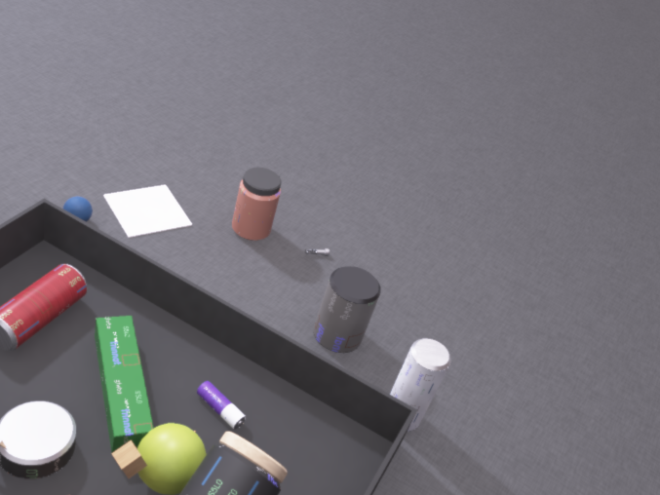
1. In three-dimensional space, how far apart are the jar at (x=256, y=204) and the battery at (x=220, y=404)? A rough figure will do.
354 mm
2. Of the can at (x=35, y=439) and the jar at (x=256, y=204), which sits deeper in the scene?
the jar
3. The surface at (x=357, y=263) or the surface at (x=229, y=332), farther from camera?
the surface at (x=357, y=263)
4. Would you say the surface at (x=346, y=238) is behind the battery at (x=220, y=404), depth-wise, from the camera's view? True or false?
true
5. please estimate depth for the surface at (x=197, y=362)
A rough figure will do.
1051 mm
